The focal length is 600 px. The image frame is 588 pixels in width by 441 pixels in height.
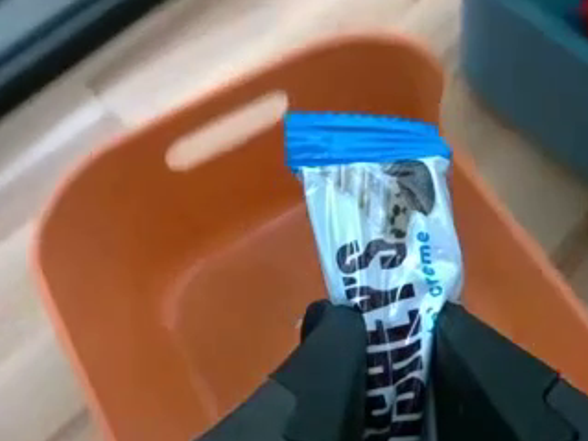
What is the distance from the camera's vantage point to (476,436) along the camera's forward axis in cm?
7.3

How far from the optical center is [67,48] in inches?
11.71

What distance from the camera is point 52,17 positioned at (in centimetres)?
29.9

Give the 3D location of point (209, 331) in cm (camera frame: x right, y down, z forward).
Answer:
(-3.3, 4.4, 24.0)

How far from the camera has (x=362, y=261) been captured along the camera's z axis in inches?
4.08

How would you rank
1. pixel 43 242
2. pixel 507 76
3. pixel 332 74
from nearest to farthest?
pixel 43 242
pixel 332 74
pixel 507 76

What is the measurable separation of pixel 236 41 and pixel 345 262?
0.227 metres

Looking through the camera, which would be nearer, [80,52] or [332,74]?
[332,74]

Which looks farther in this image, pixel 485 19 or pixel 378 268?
pixel 485 19

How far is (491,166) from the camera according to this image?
268mm

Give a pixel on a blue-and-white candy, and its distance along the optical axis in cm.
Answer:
[382,246], 10.4 cm

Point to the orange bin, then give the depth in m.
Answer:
(142, 283), 0.230 m

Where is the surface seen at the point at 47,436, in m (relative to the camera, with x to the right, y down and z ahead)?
(-0.093, 0.082, 0.233)

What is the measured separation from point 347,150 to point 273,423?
0.201 ft

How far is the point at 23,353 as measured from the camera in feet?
0.812

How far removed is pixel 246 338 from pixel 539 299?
0.367 feet

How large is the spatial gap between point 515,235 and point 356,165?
110mm

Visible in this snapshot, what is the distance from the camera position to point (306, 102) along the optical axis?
21.7cm

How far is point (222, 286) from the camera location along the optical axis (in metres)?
0.247
